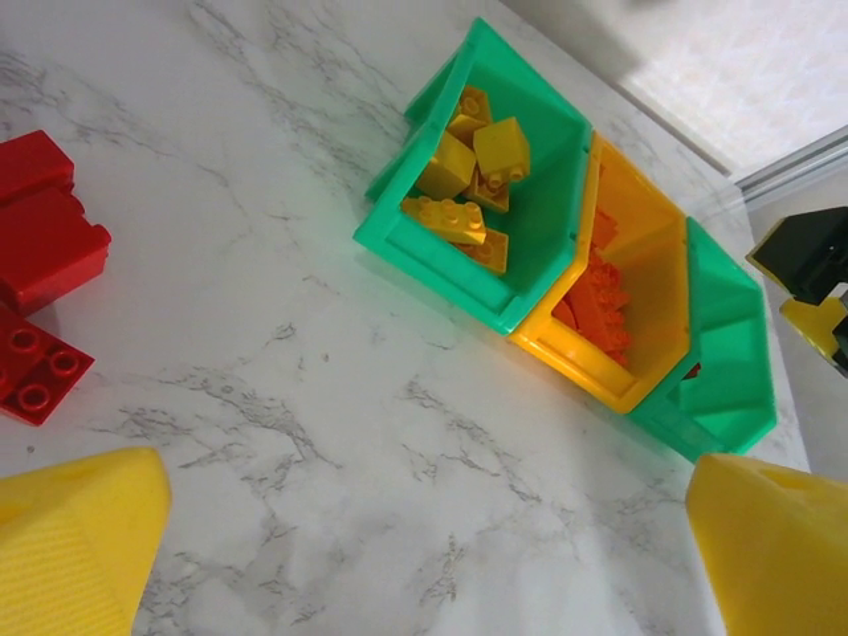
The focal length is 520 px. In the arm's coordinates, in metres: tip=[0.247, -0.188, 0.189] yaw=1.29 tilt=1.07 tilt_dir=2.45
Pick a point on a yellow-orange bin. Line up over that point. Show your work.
Yellow-orange bin: pixel (645, 248)
Spot straight below the gripper: (190, 513)
Offset right in the picture ≈ 0.322 m
Offset up in the picture ≈ 0.228 m
Picture right, in the arm's axes = (cos(yaw), sin(yaw)) = (cos(1.29), sin(1.29)) = (0.277, 0.961)
Picture up, in the arm's axes = (-sin(yaw), cos(yaw)) = (-0.961, 0.277)
Move = offset right · picture right + offset up · picture up = 0.322 · (0.277, 0.961) + 0.228 · (-0.961, 0.277) = (-0.130, 0.373) m
Target = tip + move = (0.247, -0.188) + (-0.130, 0.373) = (0.117, 0.185) m
Length of the move = √((-0.130)² + 0.373²) = 0.395 m
Lined up before moving (within 0.02 m)? 0.395 ≥ 0.02, so no
